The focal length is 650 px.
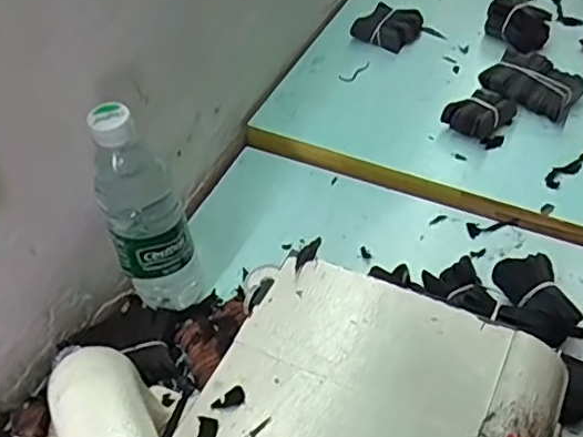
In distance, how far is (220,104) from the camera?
74.9 cm

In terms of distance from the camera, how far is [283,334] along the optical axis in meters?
0.461

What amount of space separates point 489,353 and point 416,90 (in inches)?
18.55

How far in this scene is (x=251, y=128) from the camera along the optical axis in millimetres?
804

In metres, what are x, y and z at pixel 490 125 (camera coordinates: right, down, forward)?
(0.233, -0.108, 0.751)

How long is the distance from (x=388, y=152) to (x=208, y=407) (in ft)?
1.376

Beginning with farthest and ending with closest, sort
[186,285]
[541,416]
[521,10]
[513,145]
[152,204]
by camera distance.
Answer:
[521,10]
[513,145]
[186,285]
[152,204]
[541,416]

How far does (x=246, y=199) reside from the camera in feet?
2.425

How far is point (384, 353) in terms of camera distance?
0.440 metres

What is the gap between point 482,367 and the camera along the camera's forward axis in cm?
42.5

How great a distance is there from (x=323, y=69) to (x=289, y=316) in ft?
1.556

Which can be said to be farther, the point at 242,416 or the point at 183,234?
the point at 183,234

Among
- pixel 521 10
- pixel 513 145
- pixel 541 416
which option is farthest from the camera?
pixel 521 10

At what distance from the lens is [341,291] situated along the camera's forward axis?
482 mm

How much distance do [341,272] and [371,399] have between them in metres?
0.108

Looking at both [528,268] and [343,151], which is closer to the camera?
[528,268]

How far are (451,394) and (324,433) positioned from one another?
0.283 feet

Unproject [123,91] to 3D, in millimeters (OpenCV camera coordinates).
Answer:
(-147, -112, 590)

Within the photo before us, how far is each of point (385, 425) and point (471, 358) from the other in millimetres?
76

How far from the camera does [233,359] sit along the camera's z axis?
0.448m

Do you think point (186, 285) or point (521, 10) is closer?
point (186, 285)

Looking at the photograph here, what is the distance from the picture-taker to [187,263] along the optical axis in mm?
621

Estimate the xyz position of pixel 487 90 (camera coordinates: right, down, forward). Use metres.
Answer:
(0.240, -0.157, 0.787)
